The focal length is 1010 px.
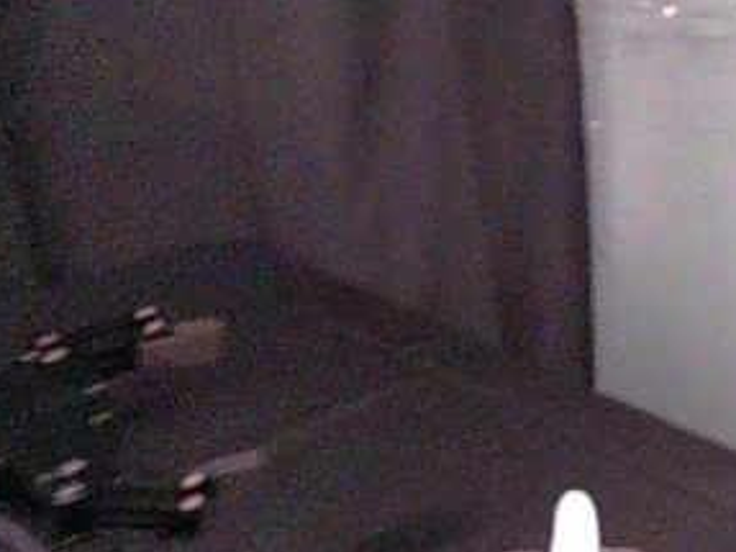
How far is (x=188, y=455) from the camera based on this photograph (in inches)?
23.71

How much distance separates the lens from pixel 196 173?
2.951 ft

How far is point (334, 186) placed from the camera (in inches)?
36.58

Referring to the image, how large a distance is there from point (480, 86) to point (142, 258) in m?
0.335

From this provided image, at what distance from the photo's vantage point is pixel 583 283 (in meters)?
0.961

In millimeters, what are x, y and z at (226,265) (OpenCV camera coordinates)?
(-117, -10, 880)

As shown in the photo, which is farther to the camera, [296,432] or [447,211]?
[447,211]

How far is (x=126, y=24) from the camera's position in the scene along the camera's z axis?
823 mm

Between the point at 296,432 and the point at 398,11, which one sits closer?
the point at 296,432

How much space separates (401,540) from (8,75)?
1.643 feet

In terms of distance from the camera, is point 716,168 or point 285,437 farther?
point 716,168

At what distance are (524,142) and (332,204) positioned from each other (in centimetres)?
18.5

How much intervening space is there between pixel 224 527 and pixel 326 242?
1.453ft

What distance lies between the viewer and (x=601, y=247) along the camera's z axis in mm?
974

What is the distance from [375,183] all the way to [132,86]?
0.752ft

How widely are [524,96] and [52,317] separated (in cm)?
43.6

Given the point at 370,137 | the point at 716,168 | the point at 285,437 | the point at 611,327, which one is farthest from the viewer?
the point at 611,327

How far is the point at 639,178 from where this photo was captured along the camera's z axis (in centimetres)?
90.8

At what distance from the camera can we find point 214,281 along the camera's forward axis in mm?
851

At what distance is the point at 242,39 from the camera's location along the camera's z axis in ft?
2.828

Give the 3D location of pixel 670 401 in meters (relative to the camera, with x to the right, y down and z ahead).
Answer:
(0.293, 0.122, 0.961)

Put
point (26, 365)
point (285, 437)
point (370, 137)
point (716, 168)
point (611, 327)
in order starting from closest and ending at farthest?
point (26, 365) < point (285, 437) < point (716, 168) < point (370, 137) < point (611, 327)

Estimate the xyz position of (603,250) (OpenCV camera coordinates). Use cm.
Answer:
(23.1, -2.5, 97.3)
